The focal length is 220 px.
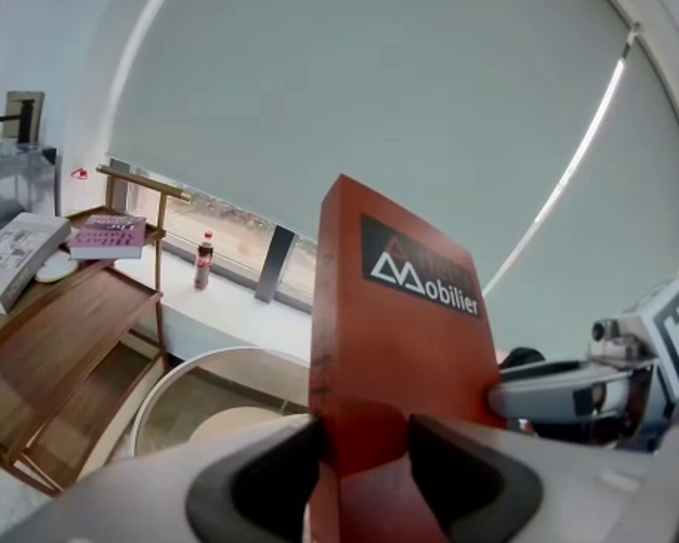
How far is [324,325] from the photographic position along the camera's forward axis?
0.403 ft

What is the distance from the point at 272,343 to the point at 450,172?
34.30 inches

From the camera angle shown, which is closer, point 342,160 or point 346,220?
point 346,220

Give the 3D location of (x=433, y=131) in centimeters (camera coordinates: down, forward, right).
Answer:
(-46.0, 63.7, 28.5)

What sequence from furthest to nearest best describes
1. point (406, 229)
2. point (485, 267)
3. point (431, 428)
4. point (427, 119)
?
1. point (485, 267)
2. point (427, 119)
3. point (406, 229)
4. point (431, 428)

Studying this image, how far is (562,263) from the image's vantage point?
2.460 feet

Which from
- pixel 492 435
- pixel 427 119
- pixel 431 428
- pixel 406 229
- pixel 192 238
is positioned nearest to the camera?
pixel 492 435

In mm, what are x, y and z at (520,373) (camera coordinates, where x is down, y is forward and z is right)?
(91, 155, 168)

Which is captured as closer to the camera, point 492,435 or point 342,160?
point 492,435

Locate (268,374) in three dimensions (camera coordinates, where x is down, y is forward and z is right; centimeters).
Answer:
(38.7, 78.4, -28.0)

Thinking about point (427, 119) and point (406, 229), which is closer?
point (406, 229)

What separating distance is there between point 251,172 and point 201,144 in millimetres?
222

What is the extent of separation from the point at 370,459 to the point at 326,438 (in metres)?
0.03

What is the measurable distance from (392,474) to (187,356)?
1016 mm

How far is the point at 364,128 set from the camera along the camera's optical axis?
2.150ft

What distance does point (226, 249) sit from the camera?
105.6cm

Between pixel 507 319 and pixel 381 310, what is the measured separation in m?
1.11

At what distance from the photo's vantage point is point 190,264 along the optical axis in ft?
3.17

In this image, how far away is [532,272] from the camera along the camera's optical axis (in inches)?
30.91

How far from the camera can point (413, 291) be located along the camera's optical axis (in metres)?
0.14

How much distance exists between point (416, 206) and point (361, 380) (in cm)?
73.4

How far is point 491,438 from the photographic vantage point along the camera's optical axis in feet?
0.18

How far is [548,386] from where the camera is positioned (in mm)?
94
